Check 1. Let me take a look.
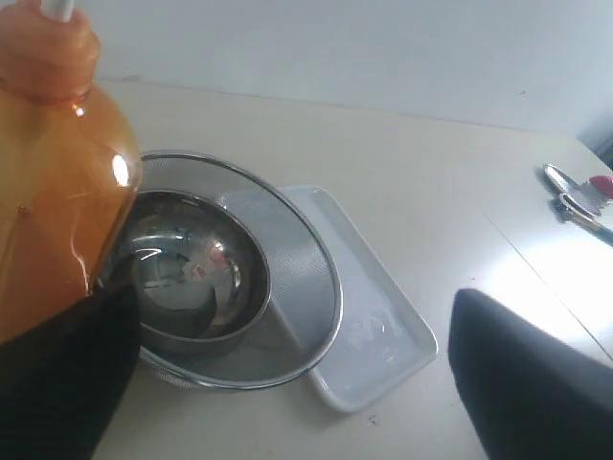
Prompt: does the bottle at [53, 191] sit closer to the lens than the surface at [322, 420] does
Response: yes

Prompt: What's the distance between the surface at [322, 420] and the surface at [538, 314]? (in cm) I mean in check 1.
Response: Around 47.4 centimeters.

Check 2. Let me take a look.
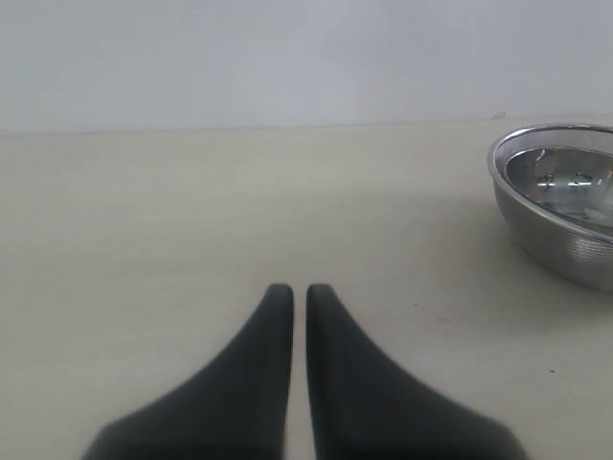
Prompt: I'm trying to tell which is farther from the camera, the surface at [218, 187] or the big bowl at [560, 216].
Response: The more distant is the surface at [218, 187].

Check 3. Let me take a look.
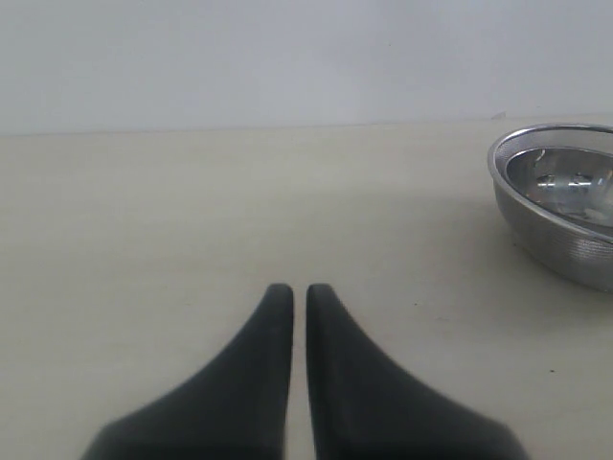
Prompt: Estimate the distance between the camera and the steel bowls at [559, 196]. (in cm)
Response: 45.4 centimeters.

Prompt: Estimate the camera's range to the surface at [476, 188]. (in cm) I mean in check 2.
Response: Somewhere near 54.0 centimeters.

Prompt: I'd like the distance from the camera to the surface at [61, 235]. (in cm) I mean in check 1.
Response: Roughly 21.6 centimeters from the viewpoint.

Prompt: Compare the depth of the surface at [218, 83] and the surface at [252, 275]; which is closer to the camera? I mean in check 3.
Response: Pretty sure it's the surface at [252, 275].

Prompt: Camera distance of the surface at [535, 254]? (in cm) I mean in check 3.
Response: Its depth is about 40.3 centimeters.

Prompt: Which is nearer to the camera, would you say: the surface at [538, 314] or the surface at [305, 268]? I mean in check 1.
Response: The surface at [305, 268] is closer to the camera.

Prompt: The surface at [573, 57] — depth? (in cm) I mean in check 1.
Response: Roughly 126.6 centimeters.

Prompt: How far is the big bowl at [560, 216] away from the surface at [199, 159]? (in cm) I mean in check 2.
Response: Looks like 40.9 centimeters.

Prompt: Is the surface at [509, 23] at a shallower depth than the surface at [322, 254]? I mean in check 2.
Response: no

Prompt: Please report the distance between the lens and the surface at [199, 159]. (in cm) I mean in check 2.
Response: Approximately 59.7 centimeters.

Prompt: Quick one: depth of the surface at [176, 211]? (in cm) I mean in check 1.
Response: The camera is 39.9 centimeters from the surface at [176, 211].

